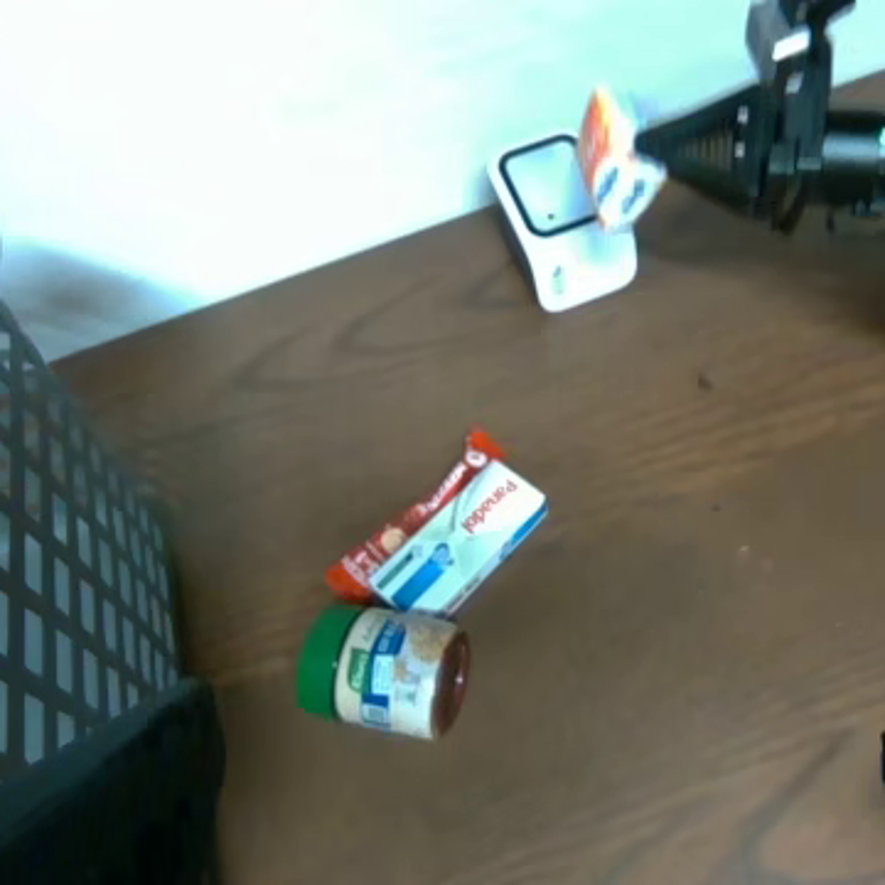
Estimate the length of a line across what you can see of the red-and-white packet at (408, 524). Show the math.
True size ≈ 15.1 cm
Edge pixels: (339, 594), (492, 441)
Size in pixels = √((492 − 339)² + (594 − 441)²) = 216 px
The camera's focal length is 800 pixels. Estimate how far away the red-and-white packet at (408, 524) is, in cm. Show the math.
Depth = focal length × true size ÷ size in pixels = 800 × 15.1 ÷ 216 = 55.9 cm
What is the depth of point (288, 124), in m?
0.61
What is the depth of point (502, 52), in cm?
63.8
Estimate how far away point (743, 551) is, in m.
0.54
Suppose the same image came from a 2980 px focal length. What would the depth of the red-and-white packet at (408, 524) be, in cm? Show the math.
Depth = focal length × true size ÷ size in pixels = 2980 × 15.1 ÷ 216 = 208.3 cm
